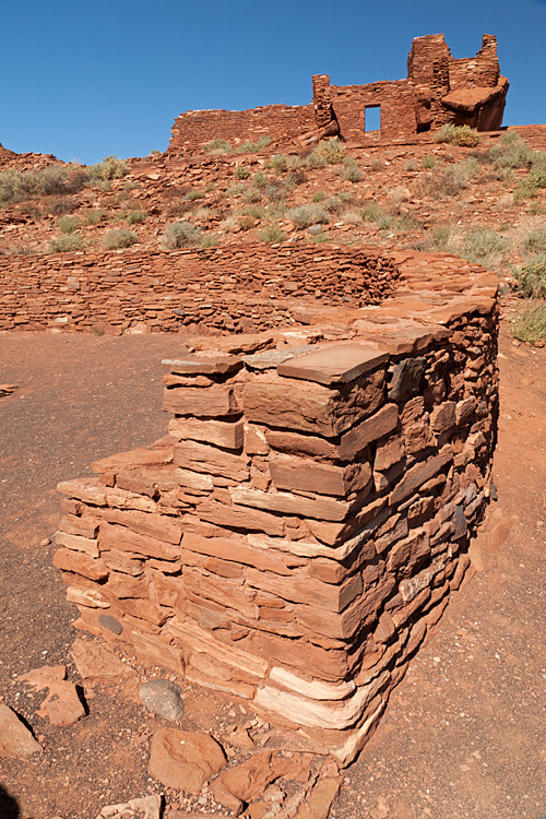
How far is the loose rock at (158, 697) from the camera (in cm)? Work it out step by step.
Endpoints: (140, 700), (182, 701)
True span ≈ 24.2 cm
Span in pixels = √((182 − 140)² + (701 − 700)²) = 42 px
Focal length ≈ 530 px
Distance = focal length × true span ÷ span in pixels = 530 × 24.2 ÷ 42 = 305.4 cm
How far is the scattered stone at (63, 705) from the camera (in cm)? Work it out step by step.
Endpoints: (36, 711), (85, 711)
True span ≈ 27.6 cm
Span in pixels = 85 − 36 = 49 px
Distance = focal length × true span ÷ span in pixels = 530 × 27.6 ÷ 49 = 298.5 cm
